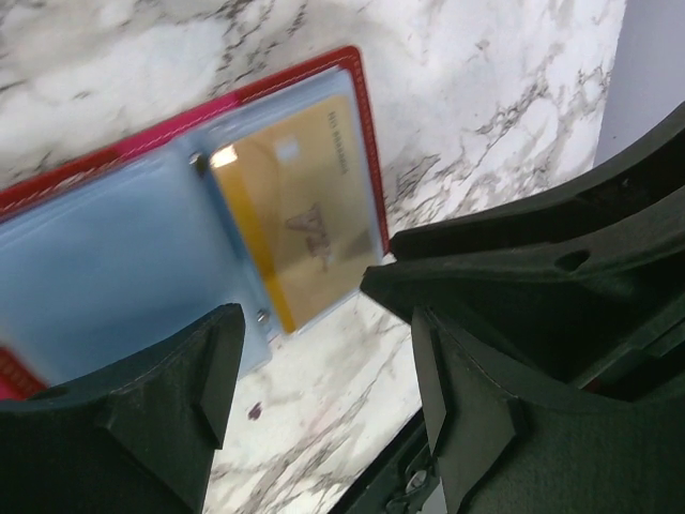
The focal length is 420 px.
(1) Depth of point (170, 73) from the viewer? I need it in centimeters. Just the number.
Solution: 12.6
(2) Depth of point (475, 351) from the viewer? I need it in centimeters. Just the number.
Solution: 9.8
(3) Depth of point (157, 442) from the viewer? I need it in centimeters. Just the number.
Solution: 8.0
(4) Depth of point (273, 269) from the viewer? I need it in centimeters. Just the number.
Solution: 16.7
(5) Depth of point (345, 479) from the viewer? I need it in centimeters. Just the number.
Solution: 29.8
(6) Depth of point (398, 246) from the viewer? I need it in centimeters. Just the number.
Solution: 19.1
